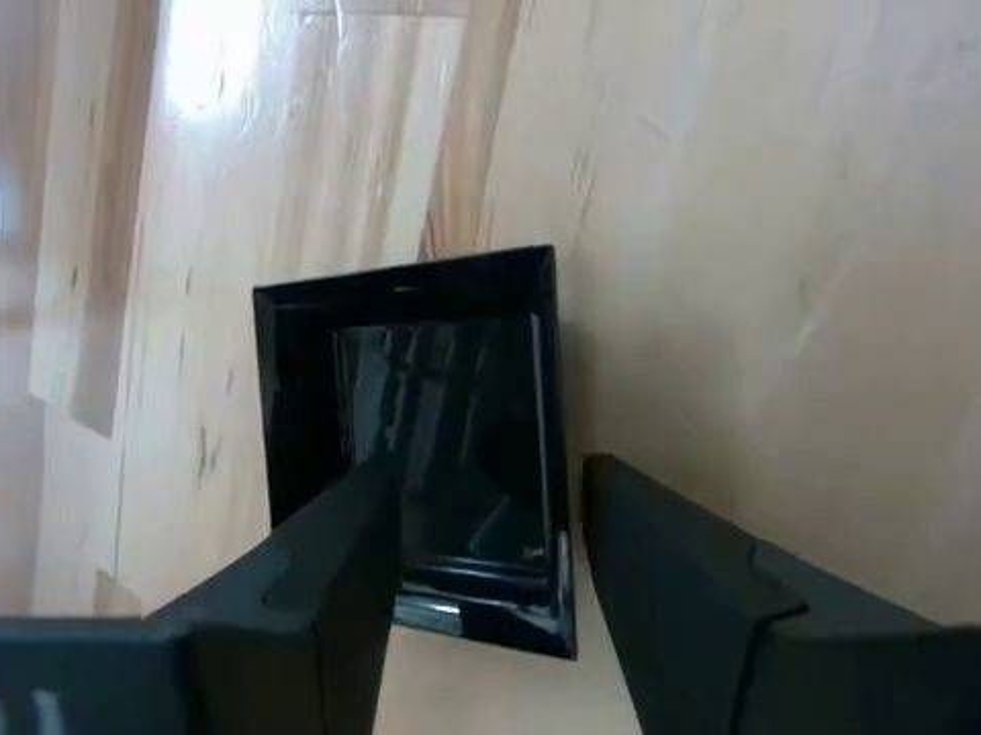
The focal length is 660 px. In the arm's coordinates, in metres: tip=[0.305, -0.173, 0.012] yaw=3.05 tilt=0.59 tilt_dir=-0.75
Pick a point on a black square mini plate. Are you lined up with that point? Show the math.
Black square mini plate: pixel (393, 442)
Going straight down, the gripper lands at: (500, 488)
Gap right in the image ~ -0.019 m
Gap up in the image ~ 0.006 m
Image right, in the arm's axes = (cos(yaw), sin(yaw)) = (cos(3.05), sin(3.05)) = (-0.996, 0.091)
Image up, in the arm's axes = (-sin(yaw), cos(yaw)) = (-0.091, -0.996)
Move = gap right * image right + gap up * image up = -0.019 * (-0.996, 0.091) + 0.006 * (-0.091, -0.996) = (0.018, -0.008) m
Goal = tip + move = (0.305, -0.173) + (0.018, -0.008) = (0.323, -0.181) m
Length of the move = sqrt(0.018**2 + (-0.008)**2) = 0.01970 m
Lined up (within 0.02 m)? 0.01970 < 0.02, so yes
